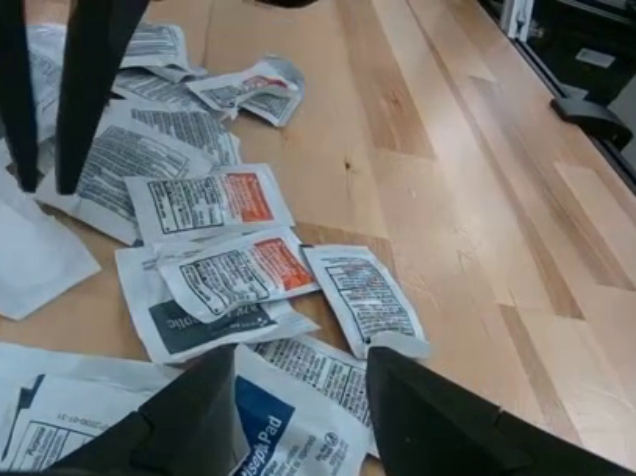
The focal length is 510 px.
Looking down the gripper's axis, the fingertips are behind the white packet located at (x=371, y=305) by 6.8 centimetres.
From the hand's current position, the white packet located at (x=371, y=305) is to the right.
